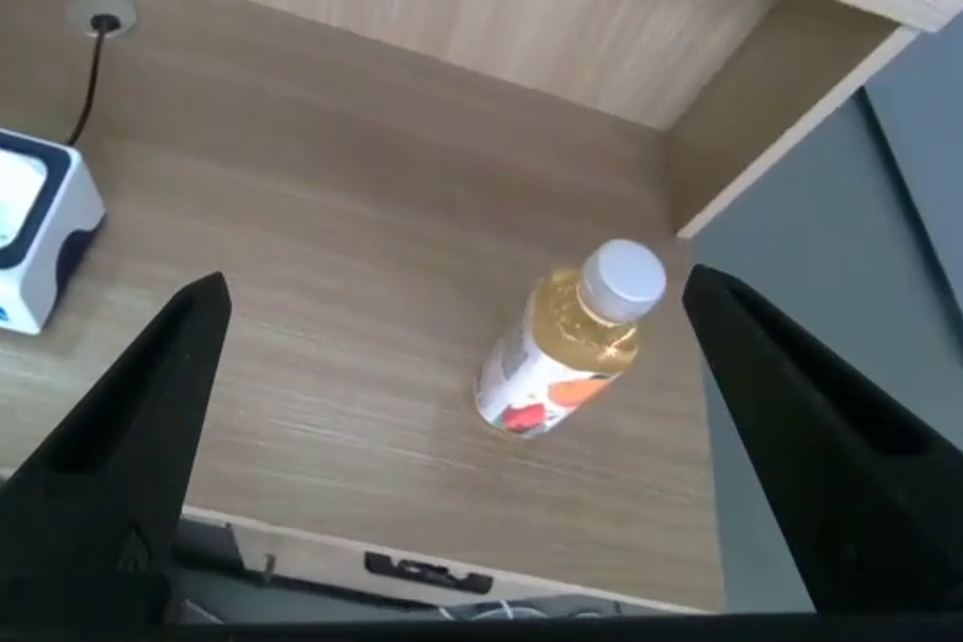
Is the drink bottle small enough across to fit a 0.04 m opening? Yes or no?

no

